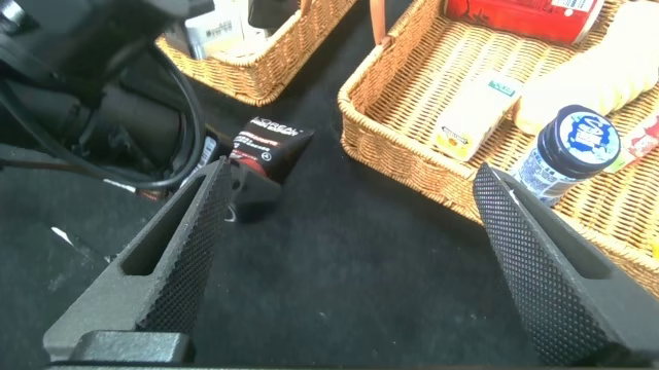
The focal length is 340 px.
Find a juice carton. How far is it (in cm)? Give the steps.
Location: (474, 113)
Endpoints: (455, 97), (494, 128)
Size in the image = √((494 - 455)² + (128 - 97)²) = 50 px
Physical size ≈ 4.4 cm
Distance from the camera = focal length × physical size / size in the image = 340 × 4.4 / 50 = 29.9 cm
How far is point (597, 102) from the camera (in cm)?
30.2
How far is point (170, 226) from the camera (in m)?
0.096
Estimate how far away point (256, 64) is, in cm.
33.5
